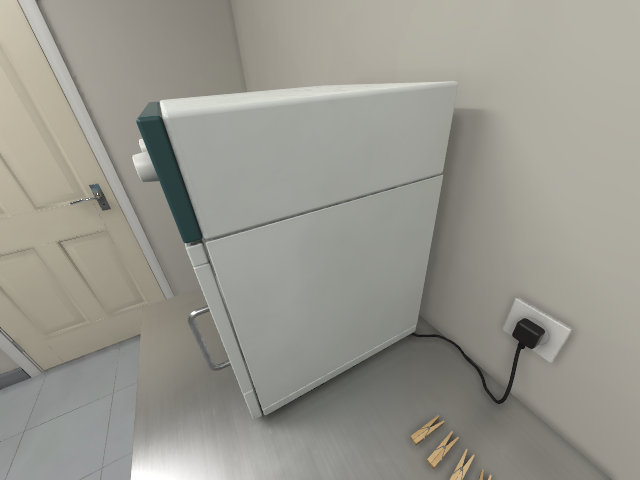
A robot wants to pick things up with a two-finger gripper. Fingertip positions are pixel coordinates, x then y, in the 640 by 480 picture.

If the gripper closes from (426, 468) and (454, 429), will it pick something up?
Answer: Yes

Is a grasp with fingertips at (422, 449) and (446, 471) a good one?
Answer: Yes

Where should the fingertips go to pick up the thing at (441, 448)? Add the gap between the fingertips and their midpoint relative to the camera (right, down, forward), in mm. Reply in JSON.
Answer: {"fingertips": [[433, 439], [453, 460]], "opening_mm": 38, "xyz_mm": [217, 371, 471]}

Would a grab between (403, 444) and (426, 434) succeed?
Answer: No

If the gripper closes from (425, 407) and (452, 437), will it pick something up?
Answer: No

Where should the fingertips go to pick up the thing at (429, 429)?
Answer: [[419, 419], [435, 440]]

